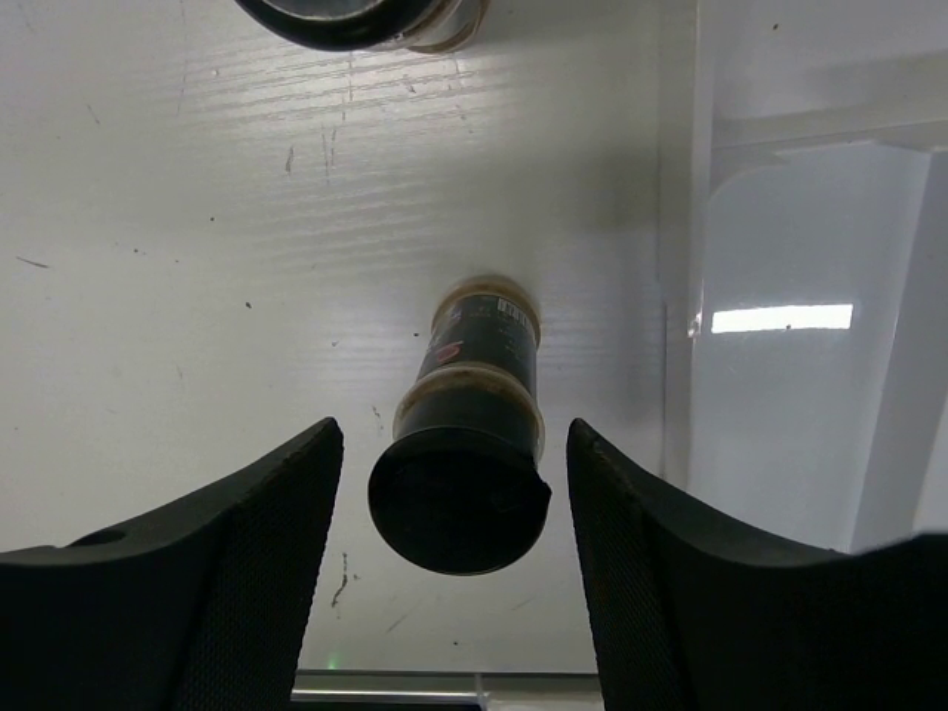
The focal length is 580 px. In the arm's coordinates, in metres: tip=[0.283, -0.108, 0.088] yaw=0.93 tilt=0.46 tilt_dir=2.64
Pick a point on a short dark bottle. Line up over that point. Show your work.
Short dark bottle: pixel (479, 348)
Spot straight below the gripper: (450, 426)
Offset right in the image ≈ 0.006 m
Offset up in the image ≈ 0.013 m
Image right, in the arm's axes = (cos(yaw), sin(yaw)) = (cos(0.93), sin(0.93)) = (0.598, 0.802)
Image up, in the arm's axes = (-sin(yaw), cos(yaw)) = (-0.802, 0.598)
Move = offset right * image right + offset up * image up = 0.006 * (0.598, 0.802) + 0.013 * (-0.802, 0.598) = (-0.007, 0.013) m
Goal = tip + move = (0.283, -0.108) + (-0.007, 0.013) = (0.276, -0.095) m
Length of the move = sqrt((-0.007)^2 + 0.013^2) = 0.015 m
Lined up to begin with (within 0.02 m)? 0.015 < 0.02, so yes
